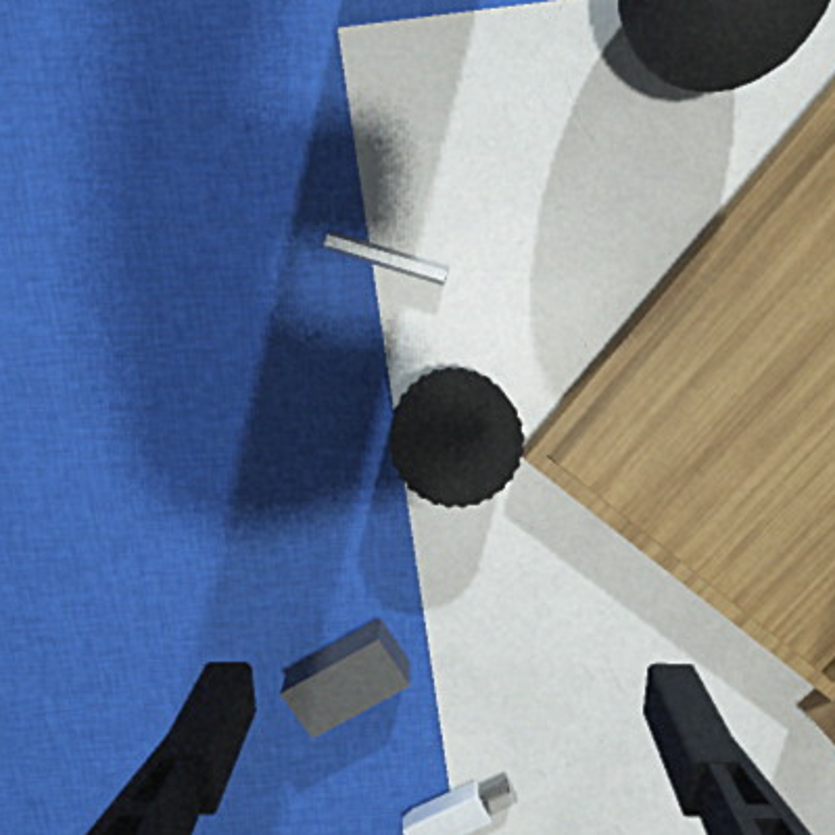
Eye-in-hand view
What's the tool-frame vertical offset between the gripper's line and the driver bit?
59 mm up
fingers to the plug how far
250 mm
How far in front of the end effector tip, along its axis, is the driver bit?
183 mm
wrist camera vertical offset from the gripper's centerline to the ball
127 mm up
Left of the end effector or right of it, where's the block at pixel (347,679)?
Left
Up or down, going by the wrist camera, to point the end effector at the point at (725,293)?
Up
